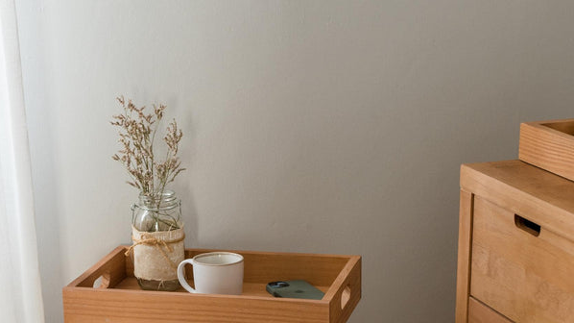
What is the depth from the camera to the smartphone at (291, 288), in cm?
312.4
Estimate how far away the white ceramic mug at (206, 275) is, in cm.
307.4
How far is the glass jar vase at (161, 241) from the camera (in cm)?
313.3
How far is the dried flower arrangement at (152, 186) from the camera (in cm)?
314.6
